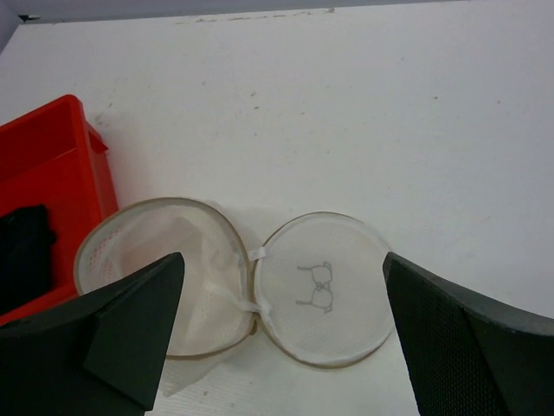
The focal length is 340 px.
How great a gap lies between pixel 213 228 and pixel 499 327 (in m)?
0.298

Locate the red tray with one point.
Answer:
[78,165]

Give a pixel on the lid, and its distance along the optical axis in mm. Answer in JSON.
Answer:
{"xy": [283, 256], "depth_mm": 378}

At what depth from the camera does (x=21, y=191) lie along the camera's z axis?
51.7 centimetres

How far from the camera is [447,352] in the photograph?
0.091 m

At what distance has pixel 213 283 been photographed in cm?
33.0

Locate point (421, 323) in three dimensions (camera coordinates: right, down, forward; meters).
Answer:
(0.044, 0.035, 0.108)

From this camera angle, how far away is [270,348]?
36.5 cm

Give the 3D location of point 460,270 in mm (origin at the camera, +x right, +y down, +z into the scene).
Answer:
(189, 61, 361)

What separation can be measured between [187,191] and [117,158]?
0.139 meters

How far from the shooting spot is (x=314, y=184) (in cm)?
43.4

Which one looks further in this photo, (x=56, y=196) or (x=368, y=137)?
(x=56, y=196)

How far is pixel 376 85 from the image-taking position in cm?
47.7

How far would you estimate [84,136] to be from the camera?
434 millimetres

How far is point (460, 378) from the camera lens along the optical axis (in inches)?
3.30

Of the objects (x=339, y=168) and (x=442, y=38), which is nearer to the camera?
(x=339, y=168)

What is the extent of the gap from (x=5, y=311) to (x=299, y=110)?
468mm

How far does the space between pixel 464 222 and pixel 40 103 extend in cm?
69.9

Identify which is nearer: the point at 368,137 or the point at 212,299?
the point at 212,299

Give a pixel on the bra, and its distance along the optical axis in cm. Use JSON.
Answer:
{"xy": [22, 251], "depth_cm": 44.7}
